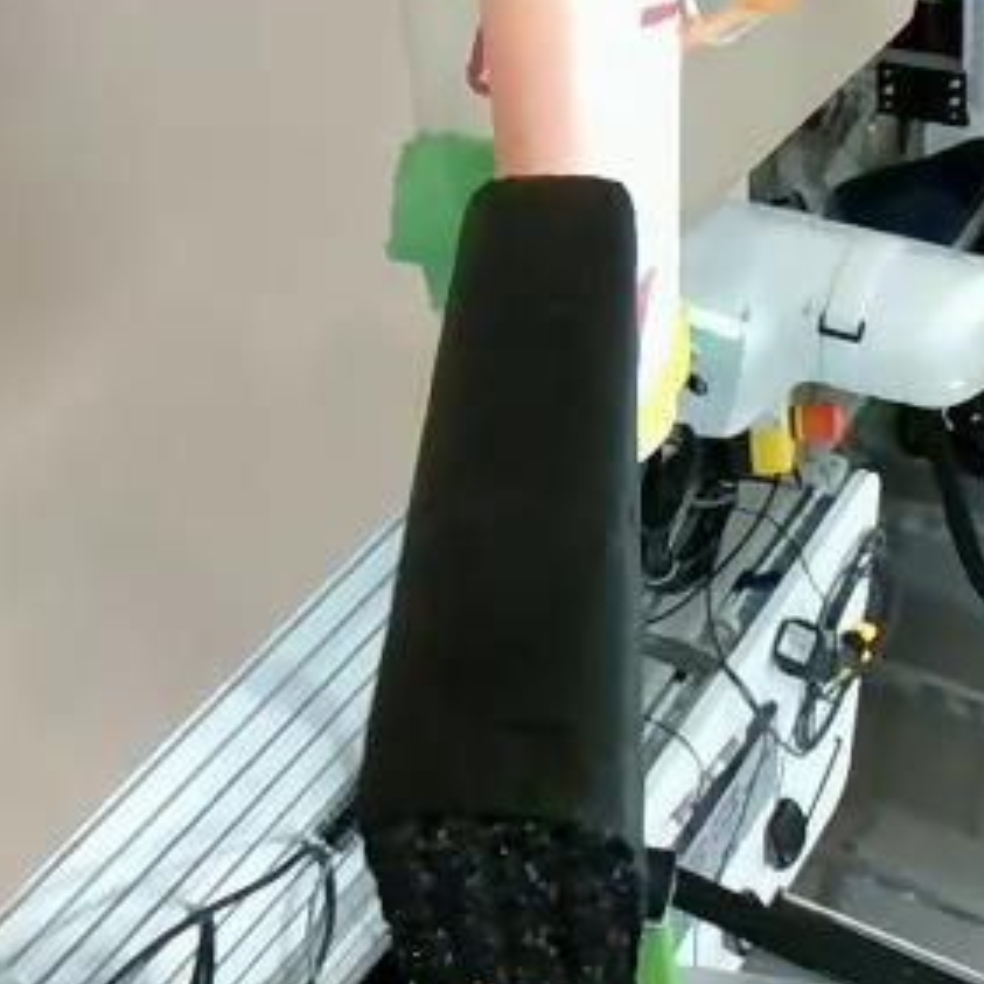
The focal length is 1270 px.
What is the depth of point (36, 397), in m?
0.362
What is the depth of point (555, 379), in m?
0.111
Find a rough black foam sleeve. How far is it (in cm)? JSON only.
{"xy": [502, 726], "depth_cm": 8.6}
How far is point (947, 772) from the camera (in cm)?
313.1
